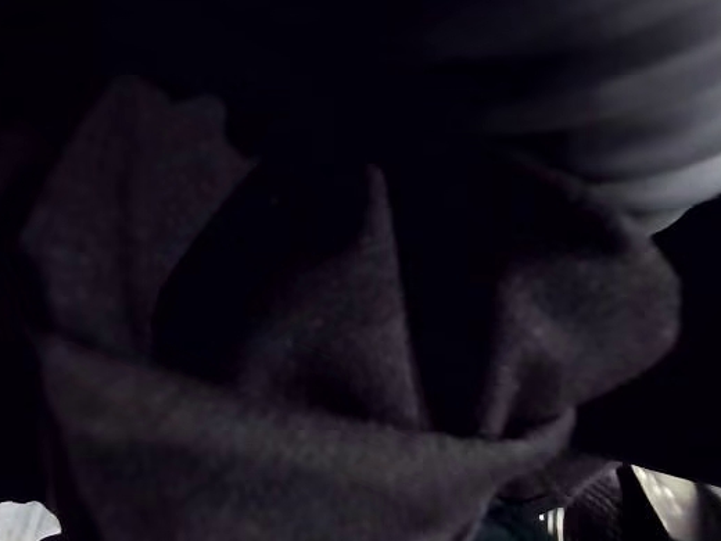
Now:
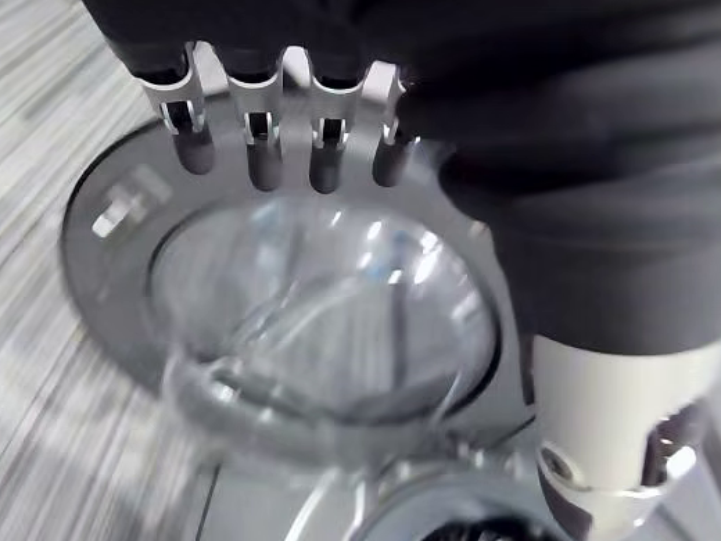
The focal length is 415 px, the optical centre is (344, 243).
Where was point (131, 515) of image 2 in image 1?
hidden
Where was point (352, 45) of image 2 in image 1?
moved
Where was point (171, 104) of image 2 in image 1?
moved
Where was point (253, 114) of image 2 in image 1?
moved
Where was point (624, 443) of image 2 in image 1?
out of view
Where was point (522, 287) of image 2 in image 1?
on the gripper
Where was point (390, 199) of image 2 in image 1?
out of view
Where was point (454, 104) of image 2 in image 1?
on the gripper
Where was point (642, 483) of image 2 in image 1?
out of view
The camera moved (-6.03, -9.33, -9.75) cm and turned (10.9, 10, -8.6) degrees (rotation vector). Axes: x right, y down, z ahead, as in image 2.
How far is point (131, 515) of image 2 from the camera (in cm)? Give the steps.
In image 1: hidden, so can't triangulate
Depth by eye ≈ 56.6 cm
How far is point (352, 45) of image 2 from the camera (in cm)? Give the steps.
In image 1: it moved, so can't triangulate
Depth by eye ≈ 7.2 cm
